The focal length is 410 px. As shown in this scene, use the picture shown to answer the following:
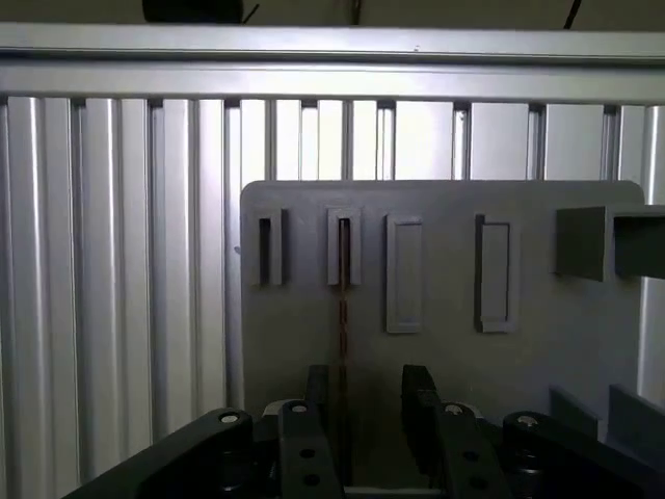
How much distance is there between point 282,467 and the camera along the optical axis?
0.08 m

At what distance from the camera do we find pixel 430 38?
20.8 centimetres

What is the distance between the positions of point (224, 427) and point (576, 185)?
0.654 ft

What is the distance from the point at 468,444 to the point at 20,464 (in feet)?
0.81

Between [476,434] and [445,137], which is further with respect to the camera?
[445,137]

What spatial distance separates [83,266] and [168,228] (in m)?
0.05

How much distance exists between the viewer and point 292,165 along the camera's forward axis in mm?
213

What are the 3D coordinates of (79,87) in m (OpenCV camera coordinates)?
(-0.131, -0.085, 0.209)

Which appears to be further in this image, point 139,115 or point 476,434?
point 139,115

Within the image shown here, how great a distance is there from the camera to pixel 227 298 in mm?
217

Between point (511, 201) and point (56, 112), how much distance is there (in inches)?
9.35

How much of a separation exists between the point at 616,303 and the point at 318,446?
0.19 meters

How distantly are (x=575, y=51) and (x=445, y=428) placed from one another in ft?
0.68

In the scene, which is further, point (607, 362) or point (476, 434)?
point (607, 362)

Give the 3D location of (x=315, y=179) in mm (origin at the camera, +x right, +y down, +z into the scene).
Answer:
(-9, -39, 213)

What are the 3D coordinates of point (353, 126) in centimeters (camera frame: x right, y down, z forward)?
(1.1, -6.6, 21.2)

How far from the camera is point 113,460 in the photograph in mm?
220

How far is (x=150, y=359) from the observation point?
0.22 metres

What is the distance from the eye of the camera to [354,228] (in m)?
0.18

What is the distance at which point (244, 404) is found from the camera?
209 millimetres

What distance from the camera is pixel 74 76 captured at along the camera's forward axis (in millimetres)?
209
